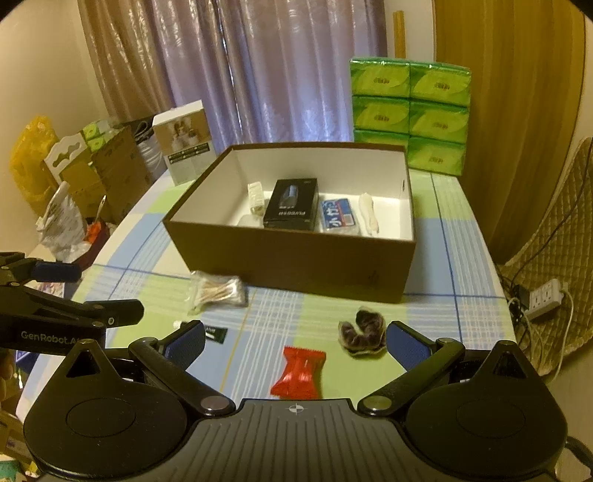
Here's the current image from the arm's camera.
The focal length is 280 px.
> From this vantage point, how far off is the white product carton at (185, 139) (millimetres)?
593 millimetres from the camera.
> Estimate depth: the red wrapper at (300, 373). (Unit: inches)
The red wrapper at (300, 373) sits about 11.2 inches away.
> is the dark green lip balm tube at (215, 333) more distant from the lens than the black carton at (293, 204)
No
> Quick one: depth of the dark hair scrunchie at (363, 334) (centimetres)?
Estimated at 30.6 centimetres.
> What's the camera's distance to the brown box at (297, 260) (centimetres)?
Estimated at 34.3 centimetres.
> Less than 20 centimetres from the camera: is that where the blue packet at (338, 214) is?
No
